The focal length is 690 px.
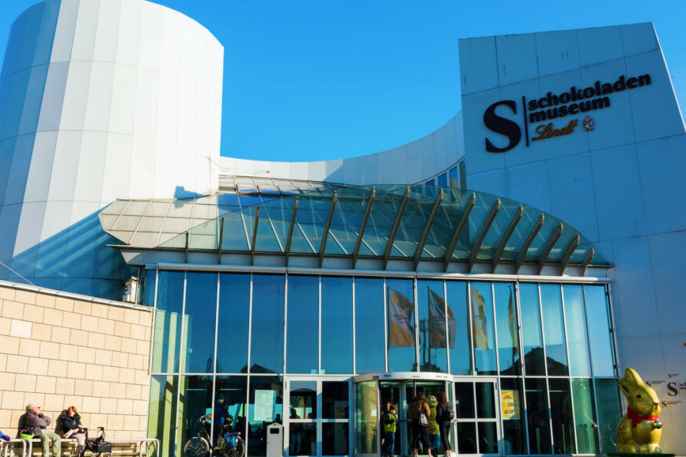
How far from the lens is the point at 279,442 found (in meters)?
16.9

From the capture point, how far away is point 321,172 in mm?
36072

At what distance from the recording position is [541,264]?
817 inches

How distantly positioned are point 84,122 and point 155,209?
4.49 meters

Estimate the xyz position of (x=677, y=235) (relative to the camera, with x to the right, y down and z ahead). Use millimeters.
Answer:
(10447, 212, 21359)

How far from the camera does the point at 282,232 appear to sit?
63.8ft

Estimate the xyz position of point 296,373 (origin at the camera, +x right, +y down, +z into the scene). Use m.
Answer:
(-1.24, 3.88, 18.61)

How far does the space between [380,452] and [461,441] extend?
2.43 m

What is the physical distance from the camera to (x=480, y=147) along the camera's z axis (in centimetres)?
2550

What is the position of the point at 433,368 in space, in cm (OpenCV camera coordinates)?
(255, 393, 1940)

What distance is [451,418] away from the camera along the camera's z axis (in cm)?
1713

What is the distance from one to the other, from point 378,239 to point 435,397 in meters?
4.69

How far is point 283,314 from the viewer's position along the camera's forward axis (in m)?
19.1

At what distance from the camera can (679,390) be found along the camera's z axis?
2041 centimetres

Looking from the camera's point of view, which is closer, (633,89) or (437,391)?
(437,391)

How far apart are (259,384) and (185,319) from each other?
2.62 m

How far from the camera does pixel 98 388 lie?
17.0 meters

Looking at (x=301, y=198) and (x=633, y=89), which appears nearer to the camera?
(x=301, y=198)

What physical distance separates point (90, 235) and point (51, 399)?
7.18m

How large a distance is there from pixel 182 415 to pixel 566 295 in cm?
1176
